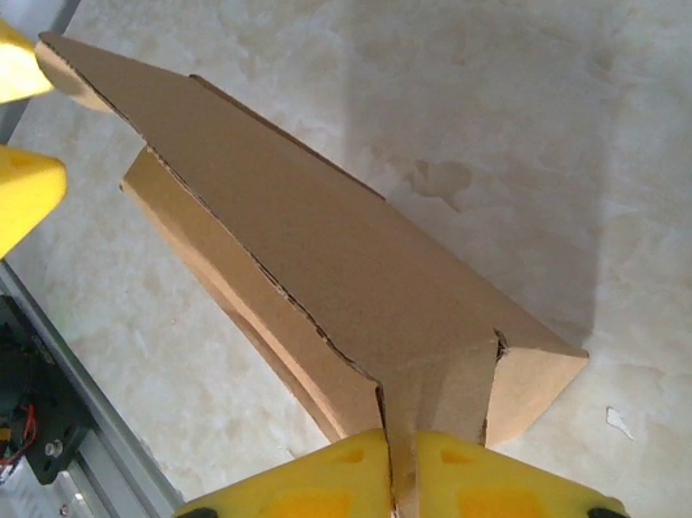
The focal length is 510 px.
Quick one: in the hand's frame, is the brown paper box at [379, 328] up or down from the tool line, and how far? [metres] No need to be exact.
Up by 0.02 m
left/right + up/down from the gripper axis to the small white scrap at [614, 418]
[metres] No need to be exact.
Right by 0.10 m, down by 0.10 m
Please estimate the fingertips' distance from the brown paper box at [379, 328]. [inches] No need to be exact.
Approx. 1 in
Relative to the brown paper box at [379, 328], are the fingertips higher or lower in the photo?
Lower
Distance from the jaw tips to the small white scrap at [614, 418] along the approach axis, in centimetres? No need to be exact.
Approx. 12 cm
